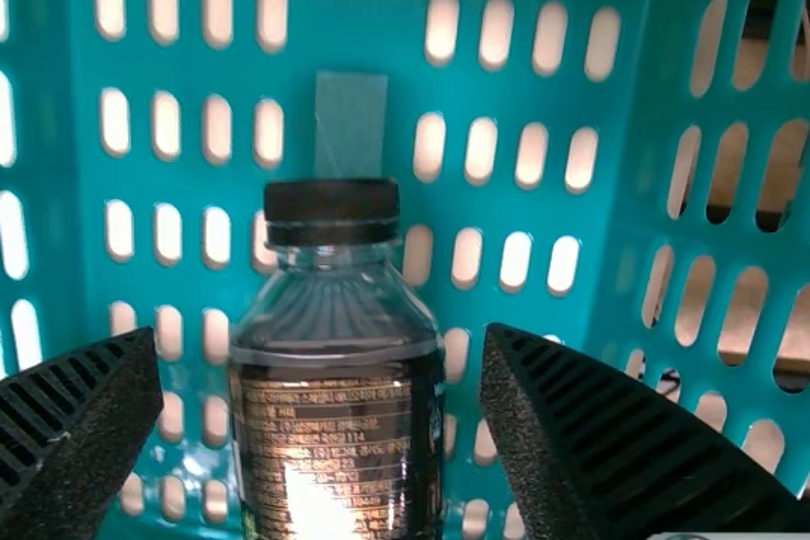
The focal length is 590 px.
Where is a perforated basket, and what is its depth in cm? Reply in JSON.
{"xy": [510, 276], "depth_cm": 22.4}
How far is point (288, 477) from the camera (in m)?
0.170
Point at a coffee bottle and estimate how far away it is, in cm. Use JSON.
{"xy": [340, 475], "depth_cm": 16.8}
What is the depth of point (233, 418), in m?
0.179
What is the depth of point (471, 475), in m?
0.250
